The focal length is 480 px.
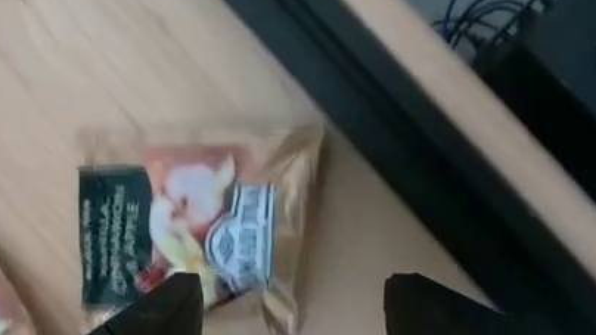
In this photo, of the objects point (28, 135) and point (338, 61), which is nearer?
point (338, 61)

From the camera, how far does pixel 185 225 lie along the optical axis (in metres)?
0.137

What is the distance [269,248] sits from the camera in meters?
0.125

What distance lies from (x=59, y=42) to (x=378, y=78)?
10.0 centimetres

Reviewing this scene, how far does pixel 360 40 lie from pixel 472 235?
51mm

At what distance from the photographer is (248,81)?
13.4cm

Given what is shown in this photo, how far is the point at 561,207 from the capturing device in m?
0.108

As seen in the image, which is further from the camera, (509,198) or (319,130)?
(319,130)

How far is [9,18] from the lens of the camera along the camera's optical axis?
147 mm

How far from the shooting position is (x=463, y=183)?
0.110m

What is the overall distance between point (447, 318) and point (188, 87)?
3.68 inches

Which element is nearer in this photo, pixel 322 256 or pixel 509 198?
pixel 509 198

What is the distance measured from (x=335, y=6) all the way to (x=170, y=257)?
8.0 centimetres

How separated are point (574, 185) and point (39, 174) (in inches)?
5.82

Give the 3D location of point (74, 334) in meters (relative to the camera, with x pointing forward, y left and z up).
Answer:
(0.144, 0.073, -0.054)

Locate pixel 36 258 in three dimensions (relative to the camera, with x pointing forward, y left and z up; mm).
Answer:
(146, 86, -30)

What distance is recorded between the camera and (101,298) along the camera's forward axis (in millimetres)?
137

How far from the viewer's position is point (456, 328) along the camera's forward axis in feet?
0.253

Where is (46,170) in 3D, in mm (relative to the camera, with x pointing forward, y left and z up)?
(145, 81, -1)

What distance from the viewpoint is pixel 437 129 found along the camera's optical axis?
0.110 meters

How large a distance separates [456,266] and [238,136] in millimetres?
67
